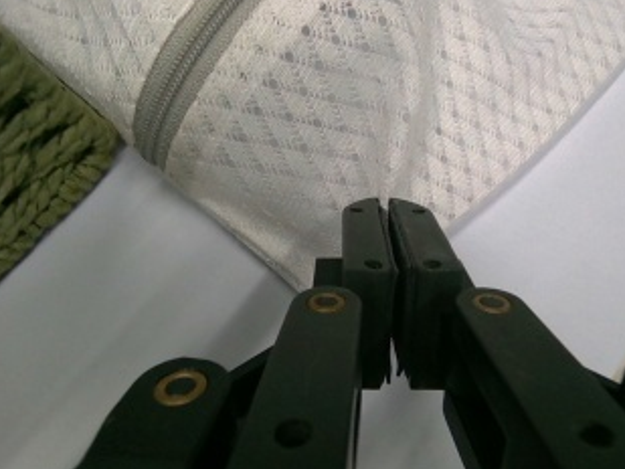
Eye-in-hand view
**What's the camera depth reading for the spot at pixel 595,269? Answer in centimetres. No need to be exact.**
11 centimeters

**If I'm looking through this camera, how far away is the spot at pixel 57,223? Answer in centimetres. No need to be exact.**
12 centimeters

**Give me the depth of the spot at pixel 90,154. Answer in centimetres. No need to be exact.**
11 centimeters

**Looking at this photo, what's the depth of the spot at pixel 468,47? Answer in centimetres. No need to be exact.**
12 centimeters

